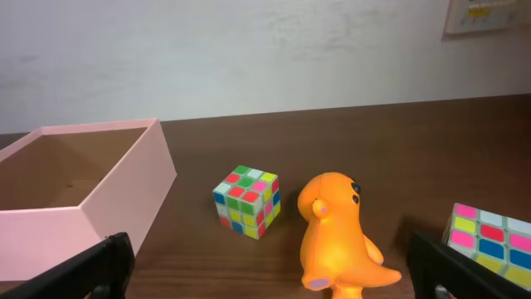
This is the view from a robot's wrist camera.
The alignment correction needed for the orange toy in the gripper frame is 3 in to the right and 4 in down.
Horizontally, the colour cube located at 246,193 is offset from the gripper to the left.
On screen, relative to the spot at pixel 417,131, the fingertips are lower.
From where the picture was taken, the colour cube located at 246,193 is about 12 in away.
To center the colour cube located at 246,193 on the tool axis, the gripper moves 1 in to the left and 4 in down.
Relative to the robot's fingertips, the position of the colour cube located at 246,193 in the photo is higher.
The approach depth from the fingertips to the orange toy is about 4 in.
